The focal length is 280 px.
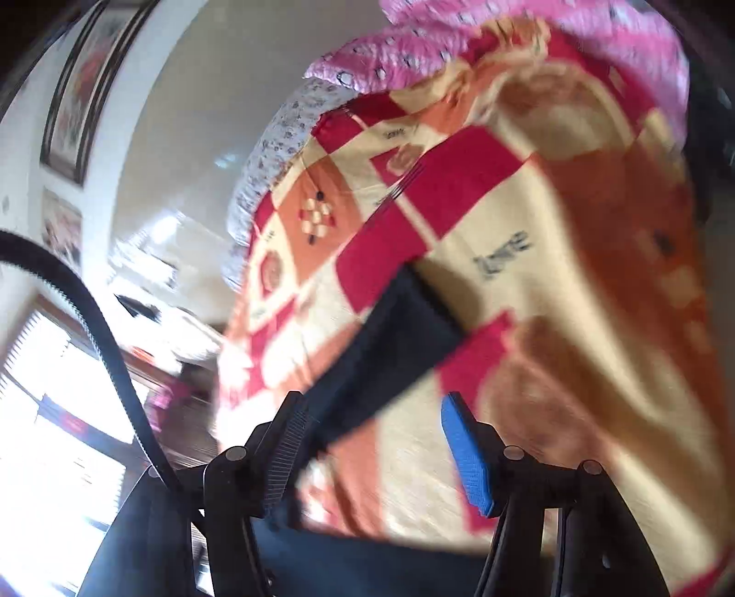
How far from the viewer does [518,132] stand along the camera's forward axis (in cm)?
21.0

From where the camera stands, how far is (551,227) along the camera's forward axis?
16.8 centimetres

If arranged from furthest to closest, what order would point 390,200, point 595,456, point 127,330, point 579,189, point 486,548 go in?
point 127,330, point 390,200, point 579,189, point 486,548, point 595,456

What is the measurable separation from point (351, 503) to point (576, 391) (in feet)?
0.771

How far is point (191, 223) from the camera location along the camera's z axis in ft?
4.286

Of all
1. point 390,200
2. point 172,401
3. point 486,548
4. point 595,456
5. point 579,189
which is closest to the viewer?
point 595,456

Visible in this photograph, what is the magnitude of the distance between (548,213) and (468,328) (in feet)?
0.384

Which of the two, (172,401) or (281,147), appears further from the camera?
(172,401)

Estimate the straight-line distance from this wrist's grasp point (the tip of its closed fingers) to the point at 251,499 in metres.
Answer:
0.079

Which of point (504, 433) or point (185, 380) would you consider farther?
point (185, 380)

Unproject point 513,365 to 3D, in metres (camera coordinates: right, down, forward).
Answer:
(0.101, 0.028, 0.179)

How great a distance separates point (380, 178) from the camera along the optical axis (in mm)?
626

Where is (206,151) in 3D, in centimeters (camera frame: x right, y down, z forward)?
(-80.7, -86.2, 103.3)

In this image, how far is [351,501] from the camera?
25.3cm

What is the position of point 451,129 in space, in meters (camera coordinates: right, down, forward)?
(0.157, -0.377, 0.433)

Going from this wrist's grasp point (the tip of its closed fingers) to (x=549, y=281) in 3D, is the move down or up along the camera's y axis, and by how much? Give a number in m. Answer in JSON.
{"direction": "up", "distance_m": 0.068}

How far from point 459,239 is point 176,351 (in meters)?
2.097

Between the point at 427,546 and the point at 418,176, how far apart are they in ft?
1.155

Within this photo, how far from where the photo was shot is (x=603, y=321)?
0.128 m

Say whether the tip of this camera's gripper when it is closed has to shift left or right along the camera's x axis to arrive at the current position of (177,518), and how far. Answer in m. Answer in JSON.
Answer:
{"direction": "left", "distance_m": 0.050}

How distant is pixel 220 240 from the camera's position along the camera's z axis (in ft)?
4.633

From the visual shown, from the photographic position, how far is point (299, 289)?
0.729 metres

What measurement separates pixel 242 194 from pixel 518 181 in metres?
1.076

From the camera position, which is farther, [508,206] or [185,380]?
[185,380]

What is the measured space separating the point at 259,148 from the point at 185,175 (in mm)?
628

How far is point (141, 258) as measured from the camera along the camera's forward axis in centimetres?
141.0

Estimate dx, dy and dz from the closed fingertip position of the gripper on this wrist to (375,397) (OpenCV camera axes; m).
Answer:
(0.005, 0.040, 0.169)
